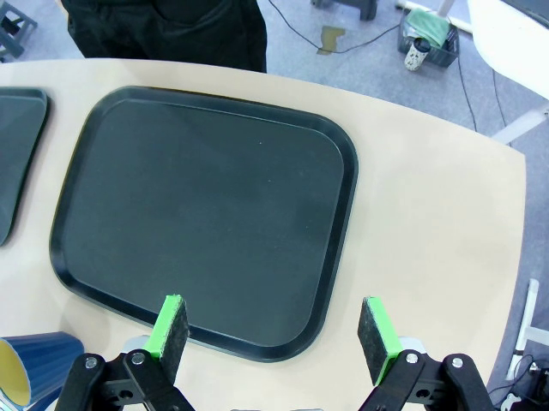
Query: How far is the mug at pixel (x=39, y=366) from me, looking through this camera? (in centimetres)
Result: 22.1 centimeters
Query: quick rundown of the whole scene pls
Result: A pale wooden table with a curved edge holds a large dark tray, part of a second one at the left, and a blue cup with a yellow inside at the lower left. Black gripper fingers with green edges come in from the bottom. Behind the table someone in dark clothing is partly visible, and there are cables and a dark bin on the grey floor.
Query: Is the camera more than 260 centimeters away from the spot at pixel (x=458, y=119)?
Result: No
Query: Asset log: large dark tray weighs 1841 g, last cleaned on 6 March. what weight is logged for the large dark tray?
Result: 1841 g
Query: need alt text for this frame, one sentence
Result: A two-fingered gripper with bright green edges reaches over a pale table holding dark trays and a blue cup.
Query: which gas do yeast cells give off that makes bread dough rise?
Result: Carbon dioxide
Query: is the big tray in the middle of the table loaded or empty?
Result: Empty
